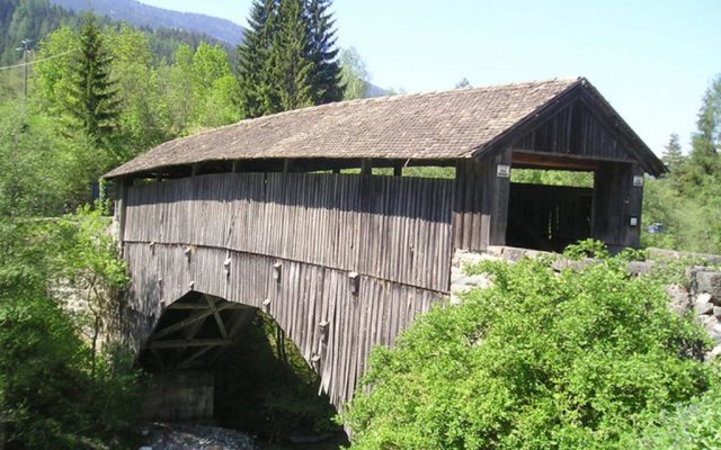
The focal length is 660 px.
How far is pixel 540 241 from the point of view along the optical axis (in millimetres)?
11586

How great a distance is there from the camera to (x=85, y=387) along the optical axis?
54.9ft

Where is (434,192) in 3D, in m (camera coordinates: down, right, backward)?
(-0.45, 1.03, -9.16)

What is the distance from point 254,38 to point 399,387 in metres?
36.0

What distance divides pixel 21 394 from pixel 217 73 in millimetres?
45628

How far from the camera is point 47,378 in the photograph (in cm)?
1554

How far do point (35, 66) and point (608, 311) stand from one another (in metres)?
48.0

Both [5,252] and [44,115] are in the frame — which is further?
[44,115]

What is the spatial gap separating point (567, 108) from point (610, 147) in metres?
1.08

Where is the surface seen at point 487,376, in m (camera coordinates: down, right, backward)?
(1.42, 1.19, -6.15)

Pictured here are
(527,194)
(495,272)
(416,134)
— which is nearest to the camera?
(495,272)

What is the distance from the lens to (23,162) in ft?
48.2

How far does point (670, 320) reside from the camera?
605cm

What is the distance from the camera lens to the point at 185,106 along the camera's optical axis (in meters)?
38.8

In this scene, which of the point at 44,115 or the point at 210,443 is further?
the point at 44,115

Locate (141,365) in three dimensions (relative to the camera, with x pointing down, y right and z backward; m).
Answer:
(4.22, -6.60, -19.75)

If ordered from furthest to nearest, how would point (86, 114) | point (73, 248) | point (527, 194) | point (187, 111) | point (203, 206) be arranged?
point (187, 111) → point (86, 114) → point (73, 248) → point (203, 206) → point (527, 194)

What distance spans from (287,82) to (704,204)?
2268 centimetres

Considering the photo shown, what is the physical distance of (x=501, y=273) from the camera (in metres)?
7.20

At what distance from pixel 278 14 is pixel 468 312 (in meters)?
35.9

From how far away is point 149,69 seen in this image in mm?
49312

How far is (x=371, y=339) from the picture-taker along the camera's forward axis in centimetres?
985
